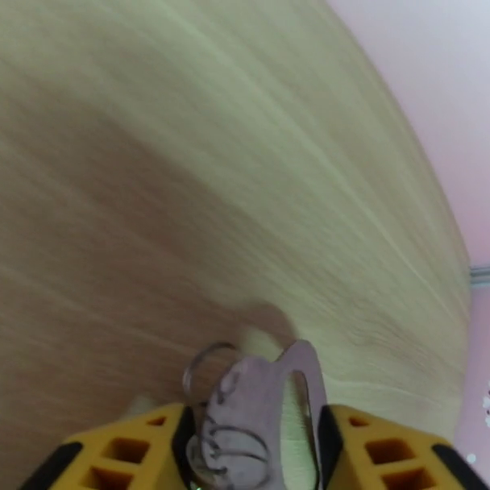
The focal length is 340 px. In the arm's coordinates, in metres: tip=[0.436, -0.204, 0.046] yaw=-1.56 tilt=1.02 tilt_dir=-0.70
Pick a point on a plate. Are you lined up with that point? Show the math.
Plate: pixel (249, 411)
Spot straight below the gripper: (261, 418)
Error right in the image ≈ -0.003 m
Error up in the image ≈ 0.003 m
Image right, in the arm's axes = (cos(yaw), sin(yaw)) = (cos(-1.56), sin(-1.56)) = (0.011, -1.000)
Image up, in the arm's axes = (-sin(yaw), cos(yaw)) = (1.000, 0.011)
Move = error right · image right + error up · image up = -0.003 · (0.011, -1.000) + 0.003 · (1.000, 0.011) = (0.003, 0.003) m
Goal = tip + move = (0.436, -0.204) + (0.003, 0.003) = (0.439, -0.201) m
Length of the move = √(0.003² + 0.003²) = 0.004 m
Lined up (within 0.02 m)? 0.004 < 0.02, so yes
